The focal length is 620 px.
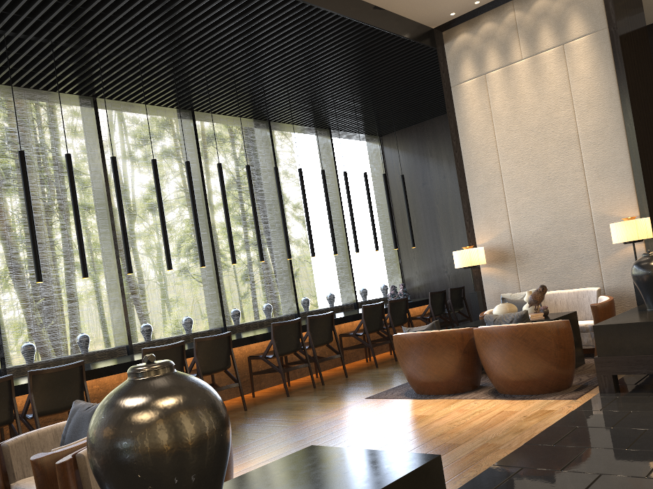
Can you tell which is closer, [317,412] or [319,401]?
[317,412]

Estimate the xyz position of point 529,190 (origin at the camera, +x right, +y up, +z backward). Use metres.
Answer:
(2.38, 0.63, -7.27)

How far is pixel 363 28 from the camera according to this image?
7103mm

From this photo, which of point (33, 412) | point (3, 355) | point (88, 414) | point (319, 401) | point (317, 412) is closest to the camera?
point (88, 414)

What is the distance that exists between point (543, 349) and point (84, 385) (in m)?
3.76

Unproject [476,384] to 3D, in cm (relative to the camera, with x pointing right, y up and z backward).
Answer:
(136, -127, -552)

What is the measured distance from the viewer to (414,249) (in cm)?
1196

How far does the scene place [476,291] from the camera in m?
7.43

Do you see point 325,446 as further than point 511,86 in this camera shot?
No

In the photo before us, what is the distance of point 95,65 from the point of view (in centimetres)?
705

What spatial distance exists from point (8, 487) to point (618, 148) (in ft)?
20.6

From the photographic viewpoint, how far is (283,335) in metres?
6.92

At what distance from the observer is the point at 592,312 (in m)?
6.08

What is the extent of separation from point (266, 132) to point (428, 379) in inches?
232

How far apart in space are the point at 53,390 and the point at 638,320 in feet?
15.0

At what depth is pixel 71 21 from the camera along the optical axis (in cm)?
589

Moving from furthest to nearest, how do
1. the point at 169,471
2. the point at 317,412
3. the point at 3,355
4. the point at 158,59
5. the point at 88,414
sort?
the point at 158,59, the point at 3,355, the point at 317,412, the point at 88,414, the point at 169,471

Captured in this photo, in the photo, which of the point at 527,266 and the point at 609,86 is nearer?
the point at 609,86

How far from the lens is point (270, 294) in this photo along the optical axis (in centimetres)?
961

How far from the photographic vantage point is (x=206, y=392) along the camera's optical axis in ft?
4.41

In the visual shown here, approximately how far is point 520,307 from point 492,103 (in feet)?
8.27

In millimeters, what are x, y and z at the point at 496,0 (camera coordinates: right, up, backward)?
(2013, 2882, -7429)

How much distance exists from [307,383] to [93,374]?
8.85ft
